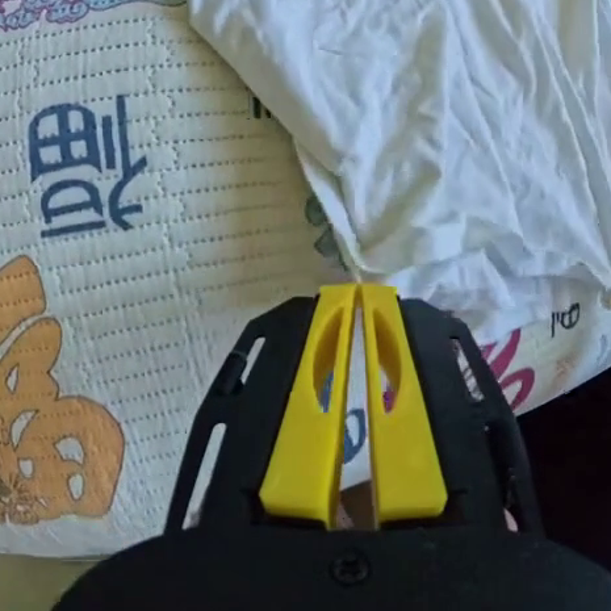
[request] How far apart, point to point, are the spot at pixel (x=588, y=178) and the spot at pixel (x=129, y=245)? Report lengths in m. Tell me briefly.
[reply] Roughly 0.36 m.
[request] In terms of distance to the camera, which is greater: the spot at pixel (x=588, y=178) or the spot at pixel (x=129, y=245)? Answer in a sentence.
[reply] My answer is the spot at pixel (x=588, y=178).
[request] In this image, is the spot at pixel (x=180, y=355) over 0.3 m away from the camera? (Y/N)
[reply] N
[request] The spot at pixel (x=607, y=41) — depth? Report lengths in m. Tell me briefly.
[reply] Around 0.22 m.
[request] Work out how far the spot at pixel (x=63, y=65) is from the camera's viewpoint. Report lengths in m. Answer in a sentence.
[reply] It's about 0.13 m away.
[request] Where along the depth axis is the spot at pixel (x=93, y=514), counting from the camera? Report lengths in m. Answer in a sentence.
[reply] The camera is 0.20 m from the spot at pixel (x=93, y=514).
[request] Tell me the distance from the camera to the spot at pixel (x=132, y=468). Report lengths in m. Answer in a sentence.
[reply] Its depth is about 0.20 m.
